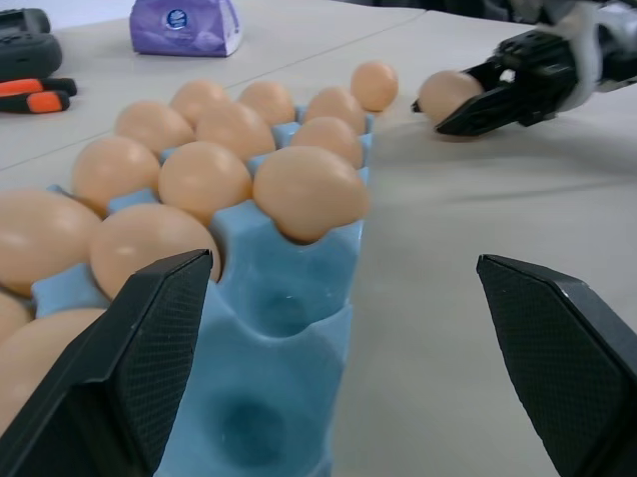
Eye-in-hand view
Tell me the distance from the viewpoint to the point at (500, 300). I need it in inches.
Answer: About 3.7 in.
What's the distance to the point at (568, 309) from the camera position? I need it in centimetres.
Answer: About 6.9 cm.
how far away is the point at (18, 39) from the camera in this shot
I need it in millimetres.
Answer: About 398 mm.
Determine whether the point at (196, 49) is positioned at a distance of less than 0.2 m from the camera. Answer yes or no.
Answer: No.
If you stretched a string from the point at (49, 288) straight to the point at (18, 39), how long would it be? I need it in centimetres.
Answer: About 40.9 cm.
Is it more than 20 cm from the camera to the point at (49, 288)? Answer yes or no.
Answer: No.
